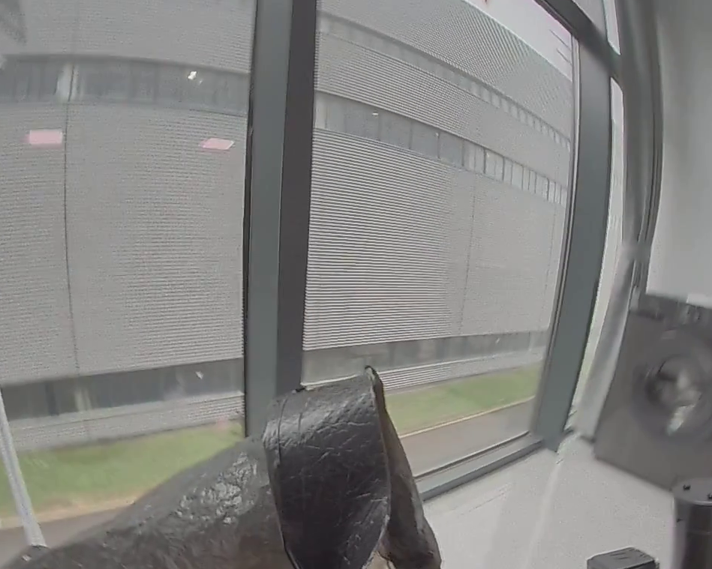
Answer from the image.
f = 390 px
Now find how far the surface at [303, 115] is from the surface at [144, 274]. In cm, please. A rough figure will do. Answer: I'd say 45 cm.
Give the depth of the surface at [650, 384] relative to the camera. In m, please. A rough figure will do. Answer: Approximately 1.49 m.
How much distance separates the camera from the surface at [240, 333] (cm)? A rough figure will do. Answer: Somewhere near 86 cm.
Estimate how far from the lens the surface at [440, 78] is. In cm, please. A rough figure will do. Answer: I'd estimate 114 cm.
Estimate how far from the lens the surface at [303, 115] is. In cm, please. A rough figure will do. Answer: It's 77 cm away.
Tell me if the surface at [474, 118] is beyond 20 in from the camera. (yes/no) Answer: Yes
